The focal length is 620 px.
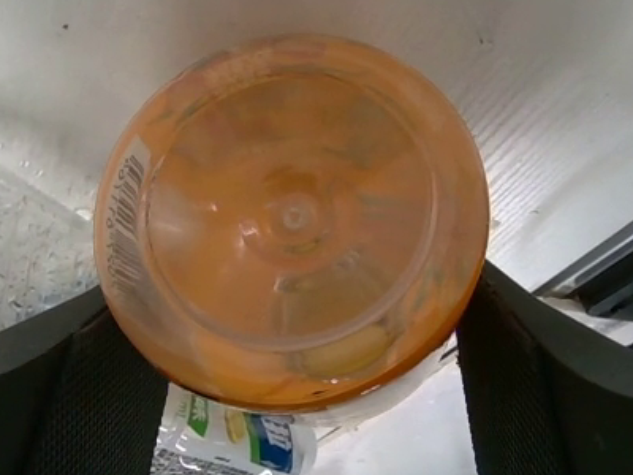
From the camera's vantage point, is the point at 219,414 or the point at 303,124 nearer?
the point at 303,124

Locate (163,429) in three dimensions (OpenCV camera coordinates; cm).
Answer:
(-3.8, 4.8, 16.0)

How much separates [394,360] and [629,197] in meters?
0.144

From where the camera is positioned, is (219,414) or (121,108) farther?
(219,414)

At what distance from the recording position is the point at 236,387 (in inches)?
3.87

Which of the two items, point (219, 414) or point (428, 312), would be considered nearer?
point (428, 312)

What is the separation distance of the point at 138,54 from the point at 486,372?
93 millimetres

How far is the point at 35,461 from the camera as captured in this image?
0.081 m

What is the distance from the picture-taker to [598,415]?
63 millimetres

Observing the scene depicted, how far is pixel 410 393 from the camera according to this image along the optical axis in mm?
333

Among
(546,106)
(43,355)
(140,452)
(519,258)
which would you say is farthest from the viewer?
(519,258)

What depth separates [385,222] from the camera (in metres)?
0.100

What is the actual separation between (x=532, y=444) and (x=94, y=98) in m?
0.110

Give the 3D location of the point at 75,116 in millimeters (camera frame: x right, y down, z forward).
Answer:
(-54, -27, 139)

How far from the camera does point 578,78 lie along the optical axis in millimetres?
150

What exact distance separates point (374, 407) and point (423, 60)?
245 mm

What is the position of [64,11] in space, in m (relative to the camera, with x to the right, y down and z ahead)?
(-0.048, -0.043, 0.117)

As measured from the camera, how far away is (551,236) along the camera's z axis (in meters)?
0.217

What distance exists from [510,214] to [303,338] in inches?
4.86

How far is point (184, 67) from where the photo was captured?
13.2 centimetres

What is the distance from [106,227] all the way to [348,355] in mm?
44

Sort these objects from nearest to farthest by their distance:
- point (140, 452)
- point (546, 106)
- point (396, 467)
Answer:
point (140, 452), point (546, 106), point (396, 467)

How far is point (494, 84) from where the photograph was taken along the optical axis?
0.488 feet
